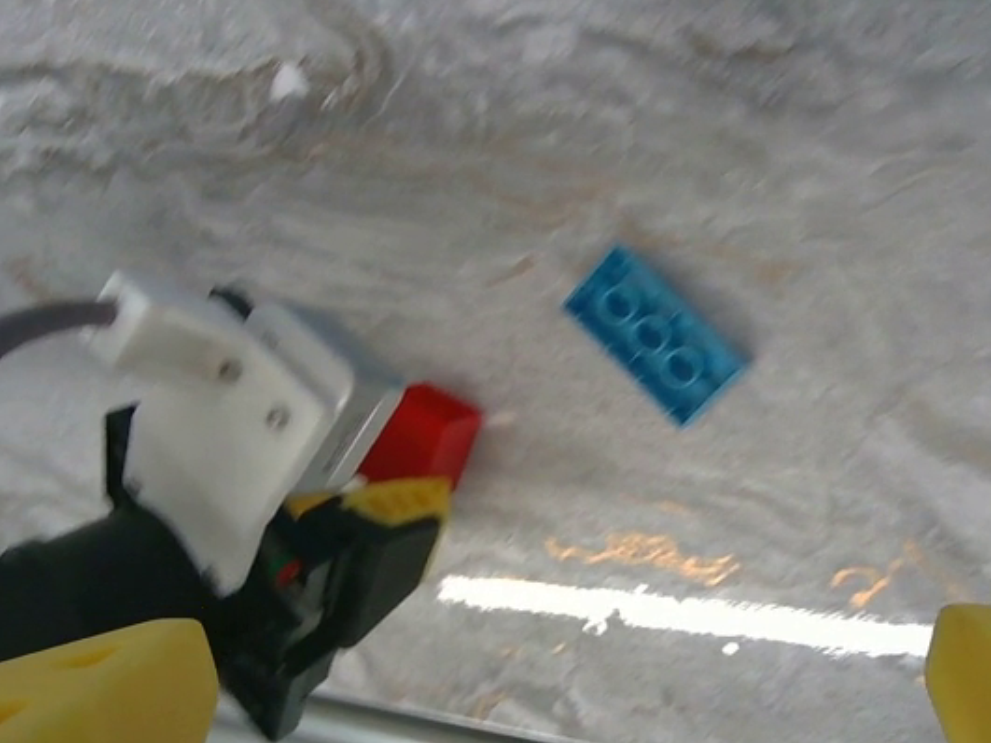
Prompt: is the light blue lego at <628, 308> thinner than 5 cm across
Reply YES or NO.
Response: YES.

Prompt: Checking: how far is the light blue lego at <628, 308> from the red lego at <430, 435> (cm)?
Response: Straight line: 9.2 cm.

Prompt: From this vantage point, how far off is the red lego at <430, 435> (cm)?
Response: That's 28.6 cm.

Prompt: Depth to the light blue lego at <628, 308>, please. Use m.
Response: Looks like 0.263 m.

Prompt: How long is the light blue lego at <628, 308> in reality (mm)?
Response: I make the light blue lego at <628, 308> about 63 mm.

